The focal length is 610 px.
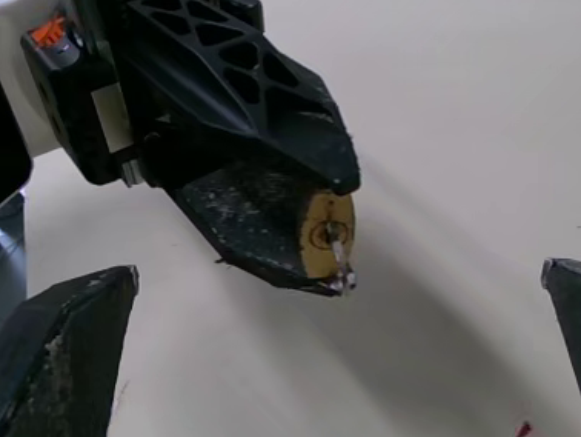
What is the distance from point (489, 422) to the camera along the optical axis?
0.173m

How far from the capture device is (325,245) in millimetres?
119

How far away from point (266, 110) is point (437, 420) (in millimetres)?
115

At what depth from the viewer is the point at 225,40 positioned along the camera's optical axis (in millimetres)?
126

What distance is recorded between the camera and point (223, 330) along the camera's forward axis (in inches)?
9.21

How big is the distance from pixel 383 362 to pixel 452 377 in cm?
2.3

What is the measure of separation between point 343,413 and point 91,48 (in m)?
0.128

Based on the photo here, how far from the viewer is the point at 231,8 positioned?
0.506 ft

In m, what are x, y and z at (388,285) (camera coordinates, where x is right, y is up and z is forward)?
(0.036, -0.024, 0.222)

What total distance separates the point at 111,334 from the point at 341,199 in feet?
0.152

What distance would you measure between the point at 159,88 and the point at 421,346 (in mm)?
123

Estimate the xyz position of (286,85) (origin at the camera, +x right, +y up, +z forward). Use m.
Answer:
(-0.001, 0.026, 0.118)

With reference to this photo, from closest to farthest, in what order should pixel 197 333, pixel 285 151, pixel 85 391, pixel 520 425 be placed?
pixel 85 391 → pixel 285 151 → pixel 520 425 → pixel 197 333

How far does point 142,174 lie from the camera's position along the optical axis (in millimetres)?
161

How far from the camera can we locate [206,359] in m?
0.226

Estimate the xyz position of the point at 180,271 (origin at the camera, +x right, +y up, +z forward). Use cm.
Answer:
(-4.9, -2.3, 26.8)

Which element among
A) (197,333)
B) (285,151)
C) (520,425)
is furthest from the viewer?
(197,333)

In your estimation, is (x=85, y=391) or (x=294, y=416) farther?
(x=294, y=416)

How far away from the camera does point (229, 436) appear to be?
19.8cm

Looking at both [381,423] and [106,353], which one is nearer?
[106,353]

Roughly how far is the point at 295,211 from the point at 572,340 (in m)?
0.057

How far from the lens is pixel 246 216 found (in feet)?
0.445
